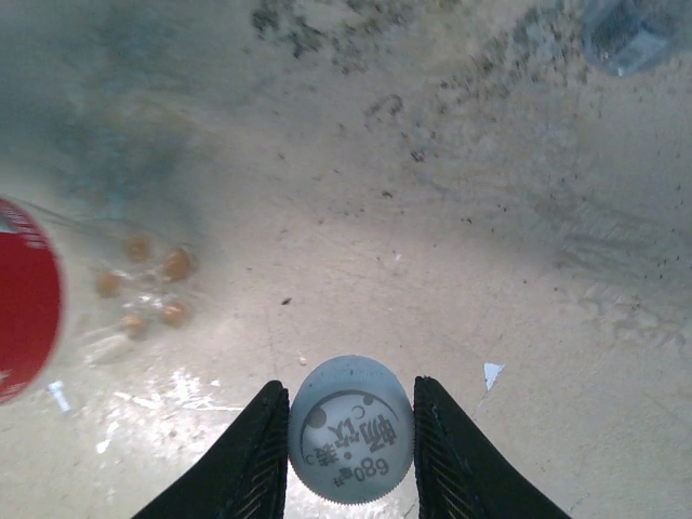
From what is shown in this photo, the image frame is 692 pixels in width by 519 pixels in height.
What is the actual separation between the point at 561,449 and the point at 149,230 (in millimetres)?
248

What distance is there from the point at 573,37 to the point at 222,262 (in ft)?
0.734

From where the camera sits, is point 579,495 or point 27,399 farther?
point 27,399

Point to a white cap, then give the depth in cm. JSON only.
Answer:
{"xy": [351, 431], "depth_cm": 9.0}

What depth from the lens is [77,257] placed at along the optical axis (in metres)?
0.241

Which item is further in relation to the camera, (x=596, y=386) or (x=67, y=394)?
(x=67, y=394)

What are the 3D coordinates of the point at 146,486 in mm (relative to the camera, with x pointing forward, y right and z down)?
(231, -110, 126)

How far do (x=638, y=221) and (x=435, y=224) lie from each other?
10.3cm

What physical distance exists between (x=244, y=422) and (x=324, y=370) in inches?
1.17

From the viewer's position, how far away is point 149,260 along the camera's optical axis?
0.779 feet

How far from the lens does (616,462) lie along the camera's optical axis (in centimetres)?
21.0

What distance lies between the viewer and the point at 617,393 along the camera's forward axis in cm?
21.1

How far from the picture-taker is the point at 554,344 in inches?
8.48

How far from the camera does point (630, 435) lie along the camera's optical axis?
0.688ft

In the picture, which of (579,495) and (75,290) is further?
(75,290)

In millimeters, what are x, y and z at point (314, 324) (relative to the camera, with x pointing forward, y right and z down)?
(227, -17, 36)

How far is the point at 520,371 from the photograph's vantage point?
0.216 m

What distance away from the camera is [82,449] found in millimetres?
236
